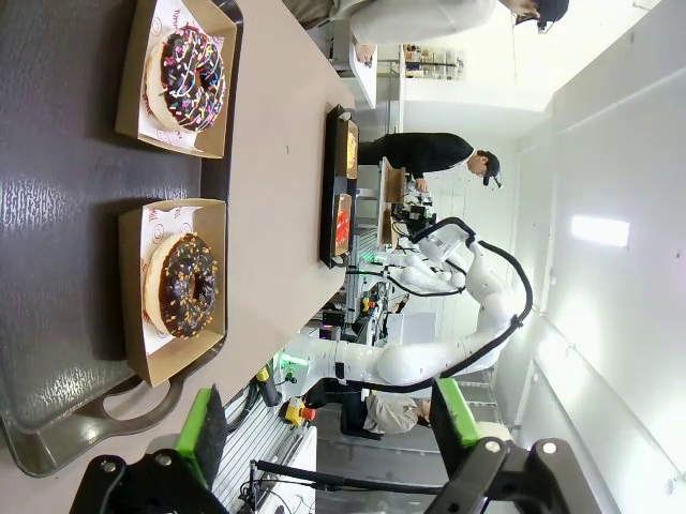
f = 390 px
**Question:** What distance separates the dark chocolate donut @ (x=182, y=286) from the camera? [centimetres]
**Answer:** Its depth is about 30.6 centimetres.

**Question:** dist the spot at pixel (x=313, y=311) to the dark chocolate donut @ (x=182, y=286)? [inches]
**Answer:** About 23.0 inches.

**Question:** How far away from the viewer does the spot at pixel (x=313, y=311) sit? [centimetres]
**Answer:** Estimated at 87.9 centimetres.

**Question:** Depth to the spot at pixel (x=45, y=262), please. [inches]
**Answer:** Maybe 7.8 inches.

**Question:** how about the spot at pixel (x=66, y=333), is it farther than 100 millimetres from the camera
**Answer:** Yes.

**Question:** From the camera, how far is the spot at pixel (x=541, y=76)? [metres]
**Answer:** 3.759 metres.

